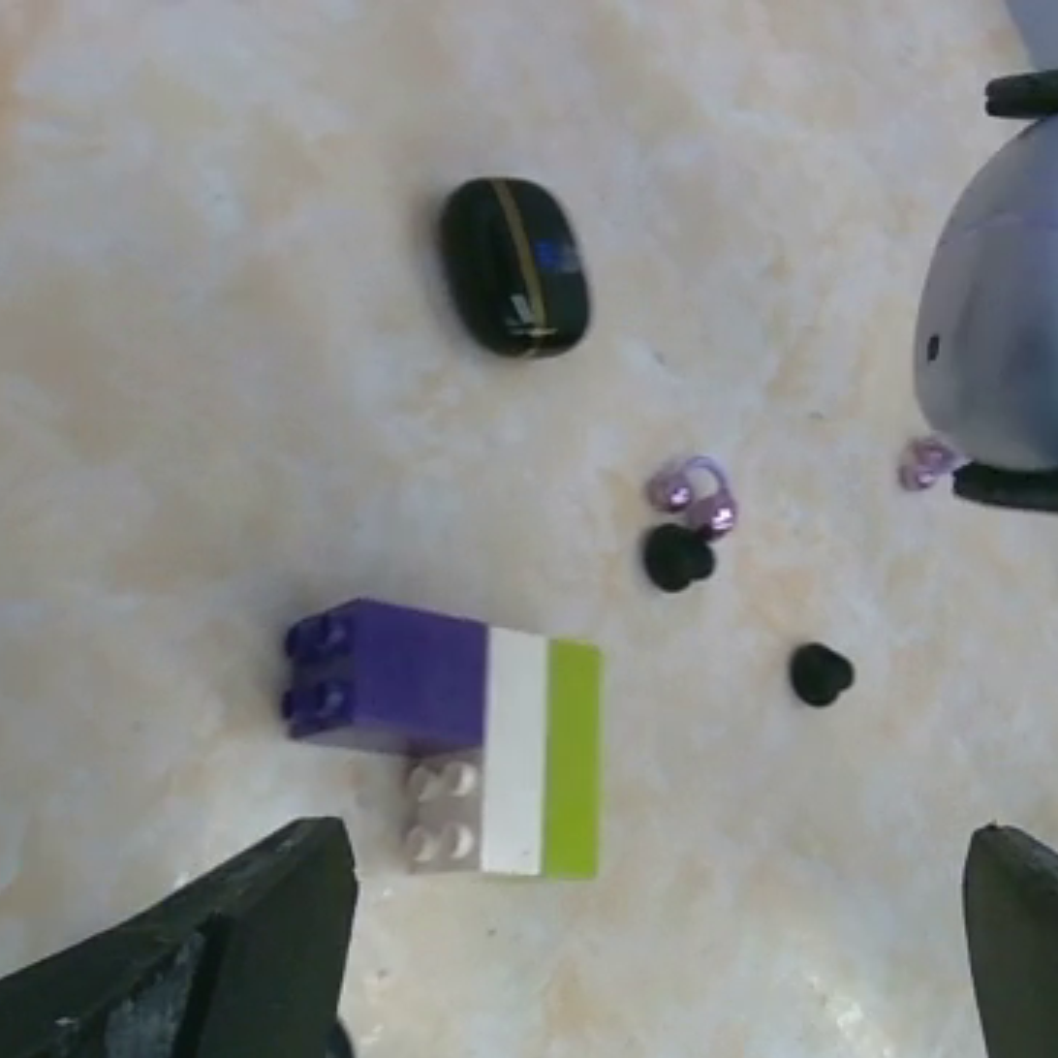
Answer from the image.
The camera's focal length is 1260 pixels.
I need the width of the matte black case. 4.0 cm.
